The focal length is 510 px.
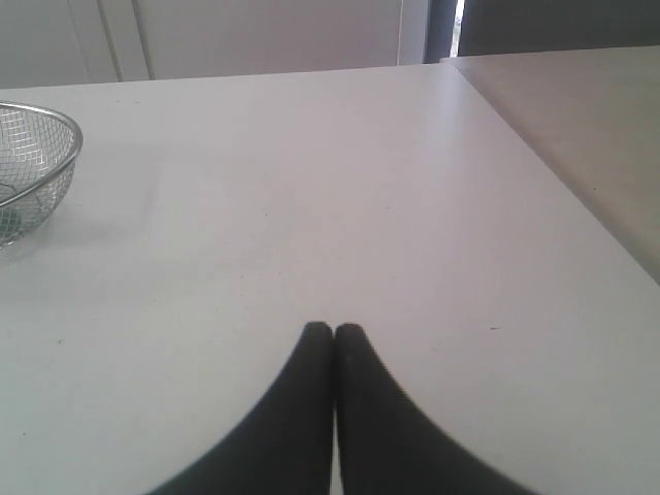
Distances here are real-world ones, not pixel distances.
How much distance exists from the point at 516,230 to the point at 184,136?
14.26 inches

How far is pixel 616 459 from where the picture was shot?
262 mm

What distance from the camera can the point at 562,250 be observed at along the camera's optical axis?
39.8 cm

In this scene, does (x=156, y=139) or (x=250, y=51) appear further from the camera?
(x=250, y=51)

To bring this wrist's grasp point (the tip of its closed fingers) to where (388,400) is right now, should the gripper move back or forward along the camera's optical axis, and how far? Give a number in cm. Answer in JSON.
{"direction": "back", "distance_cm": 4.1}

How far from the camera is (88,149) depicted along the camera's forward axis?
1.794 ft

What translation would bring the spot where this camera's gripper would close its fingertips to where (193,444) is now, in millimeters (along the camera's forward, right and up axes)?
(152, -73, -84)

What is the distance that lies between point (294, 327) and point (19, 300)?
0.651ft

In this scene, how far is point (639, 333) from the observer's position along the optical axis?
0.329 m

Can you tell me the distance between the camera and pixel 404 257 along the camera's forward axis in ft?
1.291

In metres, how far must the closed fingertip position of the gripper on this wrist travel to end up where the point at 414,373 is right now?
0.201

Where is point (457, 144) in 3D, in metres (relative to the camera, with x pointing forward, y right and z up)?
(0.541, 0.136, 0.083)

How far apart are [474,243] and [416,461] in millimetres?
359

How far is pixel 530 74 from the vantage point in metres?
0.703

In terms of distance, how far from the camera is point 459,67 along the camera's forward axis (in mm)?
732

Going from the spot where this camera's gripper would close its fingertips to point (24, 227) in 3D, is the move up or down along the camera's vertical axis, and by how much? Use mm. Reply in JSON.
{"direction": "up", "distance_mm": 31}

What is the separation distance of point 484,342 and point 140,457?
0.689ft

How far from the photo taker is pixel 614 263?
1.262ft

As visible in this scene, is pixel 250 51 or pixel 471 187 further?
pixel 250 51

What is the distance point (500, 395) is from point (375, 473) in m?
0.260

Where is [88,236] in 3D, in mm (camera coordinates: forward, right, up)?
(421, -198, -11)

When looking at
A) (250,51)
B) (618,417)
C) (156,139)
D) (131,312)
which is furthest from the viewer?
(250,51)

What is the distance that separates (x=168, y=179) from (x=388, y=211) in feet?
0.704

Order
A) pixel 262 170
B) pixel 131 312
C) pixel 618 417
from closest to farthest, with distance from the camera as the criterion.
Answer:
1. pixel 618 417
2. pixel 131 312
3. pixel 262 170

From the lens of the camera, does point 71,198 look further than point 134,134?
No

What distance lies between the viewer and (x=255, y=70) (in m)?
0.876

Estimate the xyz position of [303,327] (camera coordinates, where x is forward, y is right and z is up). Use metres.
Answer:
(0.338, -0.017, -0.069)
